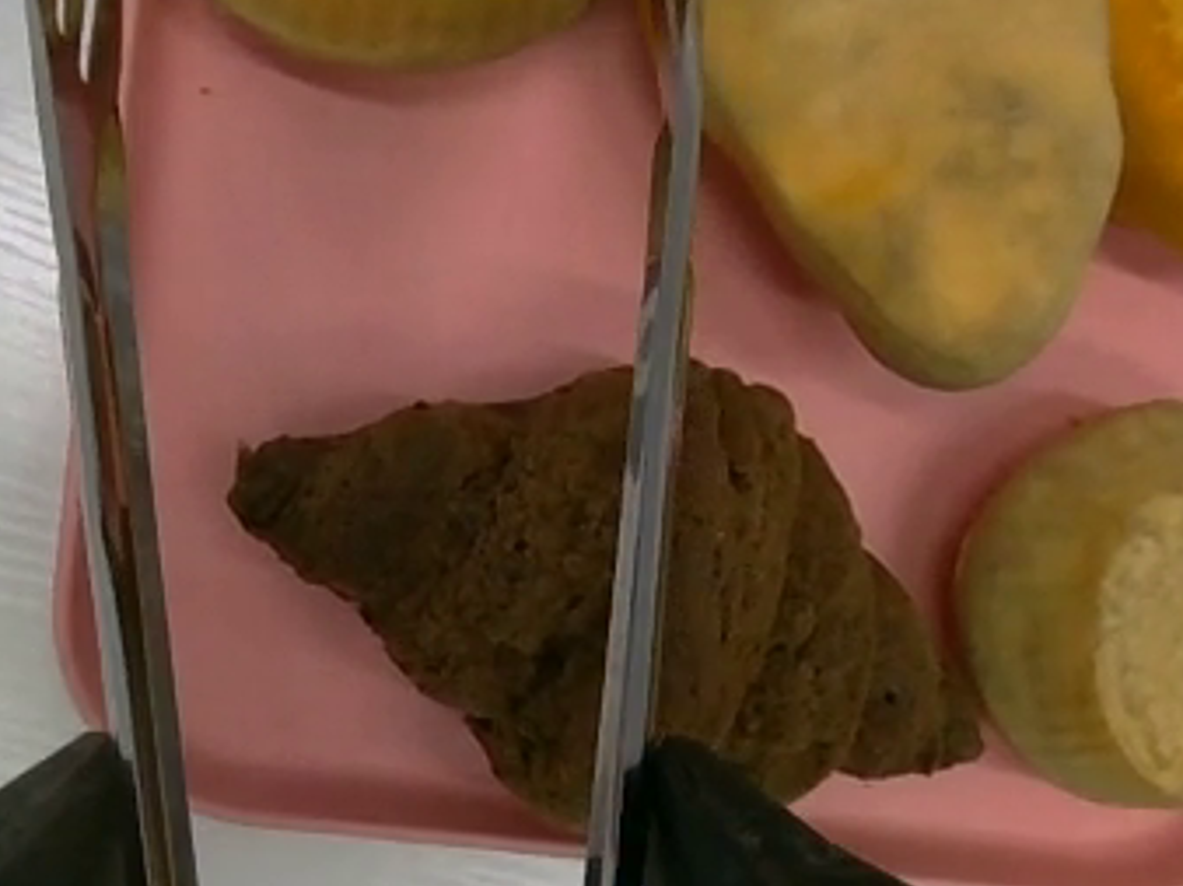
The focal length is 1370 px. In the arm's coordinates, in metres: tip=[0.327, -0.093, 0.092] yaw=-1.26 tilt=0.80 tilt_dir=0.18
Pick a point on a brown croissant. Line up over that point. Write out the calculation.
Brown croissant: at (456, 523)
Spot straight below the gripper: (347, 663)
Offset right in the picture ≈ 0.014 m
Offset up in the picture ≈ 0.024 m
Picture right, in the arm's axes = (cos(yaw), sin(yaw)) = (cos(-1.26), sin(-1.26)) = (0.306, -0.952)
Picture up, in the arm's axes = (-sin(yaw), cos(yaw)) = (0.952, 0.306)
Move = offset right × picture right + offset up × picture up = 0.014 × (0.306, -0.952) + 0.024 × (0.952, 0.306) = (0.027, -0.006) m
Target = tip + move = (0.327, -0.093) + (0.027, -0.006) = (0.354, -0.099) m
Distance to move = √(0.027² + (-0.006)²) = 0.028 m
Already lined up (within 0.02 m)? 0.028 ≥ 0.02, so no
